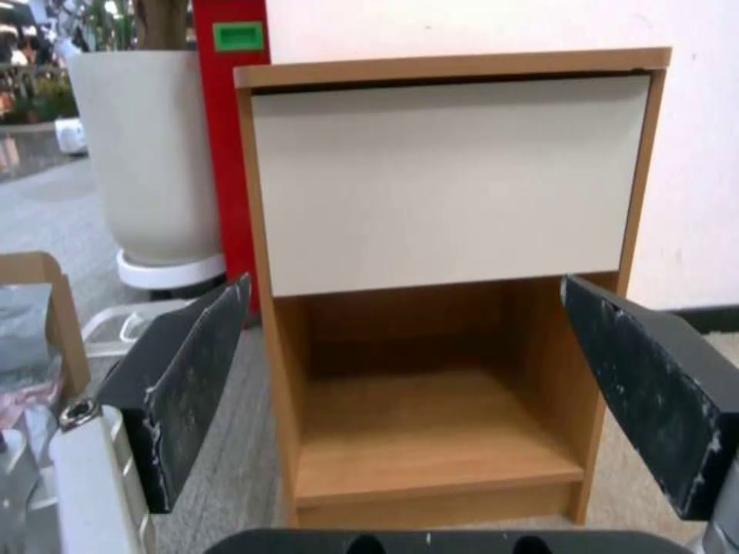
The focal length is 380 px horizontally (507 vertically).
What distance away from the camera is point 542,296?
0.559 m

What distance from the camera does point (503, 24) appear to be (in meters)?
0.606

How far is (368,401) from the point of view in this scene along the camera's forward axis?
582mm

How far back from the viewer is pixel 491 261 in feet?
1.228

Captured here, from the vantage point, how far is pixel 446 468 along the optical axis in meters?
0.482

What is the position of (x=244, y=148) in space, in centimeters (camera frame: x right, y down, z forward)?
(-11.2, -8.4, 33.0)

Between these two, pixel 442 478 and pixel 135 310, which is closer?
pixel 442 478

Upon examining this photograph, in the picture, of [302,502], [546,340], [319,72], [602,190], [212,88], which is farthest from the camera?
[212,88]

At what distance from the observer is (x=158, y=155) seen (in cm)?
84.6

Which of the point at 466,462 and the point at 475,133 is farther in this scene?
the point at 466,462

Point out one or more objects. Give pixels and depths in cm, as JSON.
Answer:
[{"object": "table", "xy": [451, 177], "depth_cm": 34.4}]

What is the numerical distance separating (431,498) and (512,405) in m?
0.177

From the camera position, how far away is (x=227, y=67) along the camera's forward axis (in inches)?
29.23

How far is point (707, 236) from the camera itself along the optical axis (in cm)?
75.9

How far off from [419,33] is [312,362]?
0.446 meters

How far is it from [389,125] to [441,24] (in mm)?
352

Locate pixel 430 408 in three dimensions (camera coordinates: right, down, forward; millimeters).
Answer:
(89, 150, 570)

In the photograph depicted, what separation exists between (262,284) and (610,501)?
522mm
